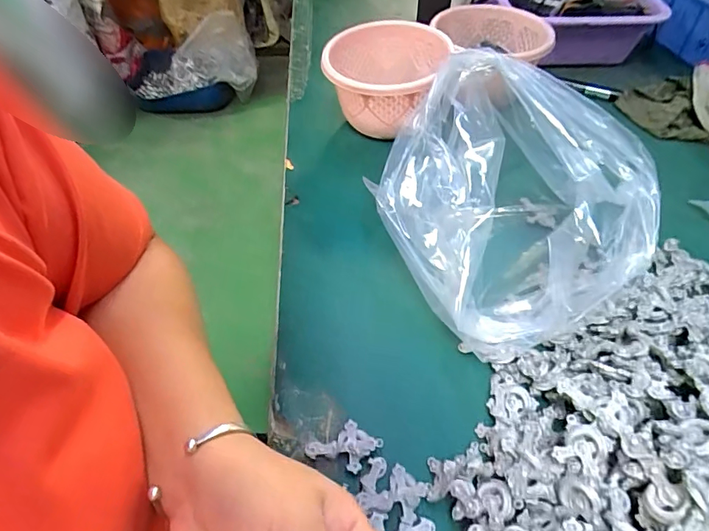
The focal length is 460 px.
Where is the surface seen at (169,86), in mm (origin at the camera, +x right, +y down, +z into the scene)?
(-826, -799, 2049)

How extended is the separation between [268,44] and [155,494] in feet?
8.871

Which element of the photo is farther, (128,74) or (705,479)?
(128,74)

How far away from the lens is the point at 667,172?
50.3 centimetres

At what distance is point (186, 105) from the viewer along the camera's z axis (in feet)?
6.771

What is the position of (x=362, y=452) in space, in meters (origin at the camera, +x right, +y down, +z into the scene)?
(0.006, 0.127, 0.312)

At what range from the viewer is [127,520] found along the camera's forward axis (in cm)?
21.8

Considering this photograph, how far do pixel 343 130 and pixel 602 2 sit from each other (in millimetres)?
384

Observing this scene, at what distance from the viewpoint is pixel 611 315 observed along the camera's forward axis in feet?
1.191

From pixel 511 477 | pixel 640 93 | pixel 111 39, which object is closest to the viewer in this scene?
pixel 511 477

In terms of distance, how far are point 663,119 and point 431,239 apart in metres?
0.391

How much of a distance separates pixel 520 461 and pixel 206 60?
2.264 metres

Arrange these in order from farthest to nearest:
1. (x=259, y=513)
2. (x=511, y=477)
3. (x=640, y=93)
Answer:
(x=640, y=93) > (x=511, y=477) > (x=259, y=513)

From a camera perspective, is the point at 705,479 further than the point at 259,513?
Yes

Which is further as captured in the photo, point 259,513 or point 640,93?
point 640,93

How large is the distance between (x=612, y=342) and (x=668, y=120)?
366 mm

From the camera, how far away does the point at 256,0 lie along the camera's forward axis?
245.3cm

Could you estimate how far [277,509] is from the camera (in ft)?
0.644

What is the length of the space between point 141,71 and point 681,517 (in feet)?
7.752

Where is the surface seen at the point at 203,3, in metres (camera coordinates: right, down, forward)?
(-0.672, -1.166, 2.049)

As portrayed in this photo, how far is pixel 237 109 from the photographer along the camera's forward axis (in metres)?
1.999

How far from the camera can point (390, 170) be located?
1.192ft

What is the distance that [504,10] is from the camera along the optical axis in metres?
0.622
